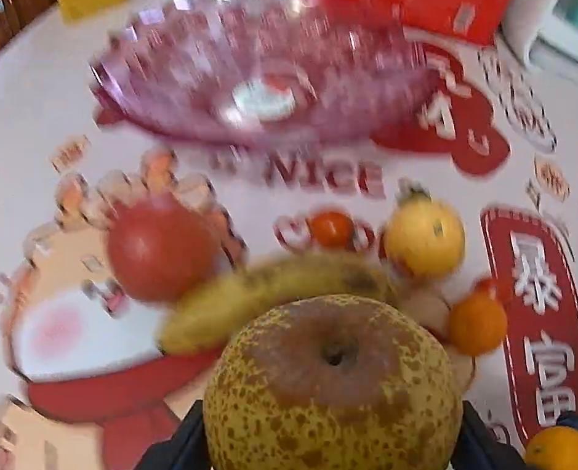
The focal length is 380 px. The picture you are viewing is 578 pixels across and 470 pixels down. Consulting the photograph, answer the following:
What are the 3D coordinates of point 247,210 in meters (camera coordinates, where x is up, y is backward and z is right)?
(0.018, -0.269, -0.030)

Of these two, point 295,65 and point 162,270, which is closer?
point 162,270

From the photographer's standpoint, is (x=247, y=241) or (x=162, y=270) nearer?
(x=162, y=270)

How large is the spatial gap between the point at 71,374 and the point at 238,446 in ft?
0.586

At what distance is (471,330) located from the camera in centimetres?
20.3

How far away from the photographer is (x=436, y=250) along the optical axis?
0.211 m

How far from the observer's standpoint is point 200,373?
0.672 ft

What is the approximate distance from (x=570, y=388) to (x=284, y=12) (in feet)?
1.455

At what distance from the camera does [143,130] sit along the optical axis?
214 millimetres

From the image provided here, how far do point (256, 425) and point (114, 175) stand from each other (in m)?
0.263

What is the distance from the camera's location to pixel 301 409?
0.235 ft

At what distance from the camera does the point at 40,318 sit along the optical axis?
8.40 inches

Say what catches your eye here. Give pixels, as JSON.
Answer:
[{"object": "pink glass bowl", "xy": [262, 77]}]

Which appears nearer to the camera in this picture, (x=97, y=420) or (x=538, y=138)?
(x=97, y=420)

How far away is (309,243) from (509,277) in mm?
159

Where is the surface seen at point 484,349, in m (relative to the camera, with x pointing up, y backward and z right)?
(-0.067, -0.201, 0.120)

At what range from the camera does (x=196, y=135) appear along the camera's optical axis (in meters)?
0.210

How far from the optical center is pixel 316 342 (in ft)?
0.284
